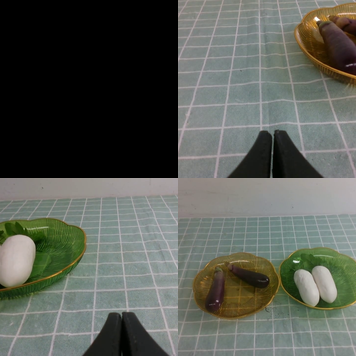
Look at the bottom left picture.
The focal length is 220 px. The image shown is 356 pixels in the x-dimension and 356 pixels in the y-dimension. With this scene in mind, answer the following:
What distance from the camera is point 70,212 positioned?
0.675 metres

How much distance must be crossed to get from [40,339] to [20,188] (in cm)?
63.6

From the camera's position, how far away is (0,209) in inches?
29.29

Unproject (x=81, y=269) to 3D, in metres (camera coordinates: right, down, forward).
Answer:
(-0.014, 0.005, 0.419)

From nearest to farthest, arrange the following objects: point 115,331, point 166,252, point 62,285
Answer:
point 115,331, point 62,285, point 166,252

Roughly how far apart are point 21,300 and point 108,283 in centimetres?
13.9

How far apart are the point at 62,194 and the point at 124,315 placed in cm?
74.0

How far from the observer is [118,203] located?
2.339ft

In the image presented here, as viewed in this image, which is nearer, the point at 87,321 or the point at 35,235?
the point at 87,321

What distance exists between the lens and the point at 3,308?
35.3 cm

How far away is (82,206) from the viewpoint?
0.715 m

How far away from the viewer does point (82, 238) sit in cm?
45.8

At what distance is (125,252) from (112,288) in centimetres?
12.0

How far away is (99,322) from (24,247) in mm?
192

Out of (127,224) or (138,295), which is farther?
(127,224)

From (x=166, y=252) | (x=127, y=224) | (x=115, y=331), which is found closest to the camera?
(x=115, y=331)

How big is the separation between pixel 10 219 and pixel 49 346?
0.474m

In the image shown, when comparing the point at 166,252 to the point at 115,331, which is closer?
the point at 115,331

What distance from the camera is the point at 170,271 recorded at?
38.4cm

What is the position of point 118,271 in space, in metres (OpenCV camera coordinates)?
(0.053, 0.008, 0.402)

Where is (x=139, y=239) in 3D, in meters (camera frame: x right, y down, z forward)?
(0.115, -0.062, 0.497)

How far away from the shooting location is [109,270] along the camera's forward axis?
1.332 ft

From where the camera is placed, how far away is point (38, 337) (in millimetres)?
298
